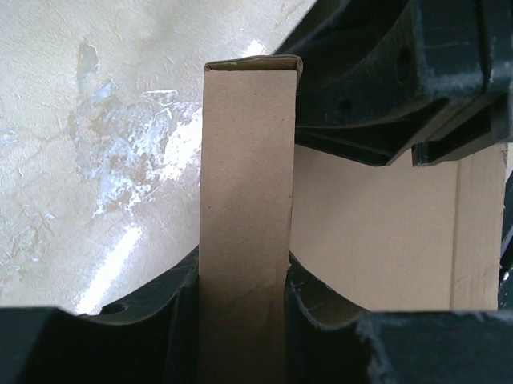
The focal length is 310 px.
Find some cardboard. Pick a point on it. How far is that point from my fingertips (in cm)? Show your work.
Where the fingertips would meet: at (244, 246), depth ~ 14.8 cm
Cardboard: at (250, 92), depth ~ 9.6 cm
Forward = object depth - fingertip depth = 9.6 - 14.8 = -5.2 cm
Right of the fingertips ~ 0.5 cm
Down from the fingertips ~ -5.6 cm
Straight-line distance = sqrt(forward**2 + right**2 + down**2) = sqrt((-5.2)**2 + 0.5**2 + (-5.6)**2) = 7.7 cm
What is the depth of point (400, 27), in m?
0.073
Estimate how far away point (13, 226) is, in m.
0.205
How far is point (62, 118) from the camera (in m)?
0.209
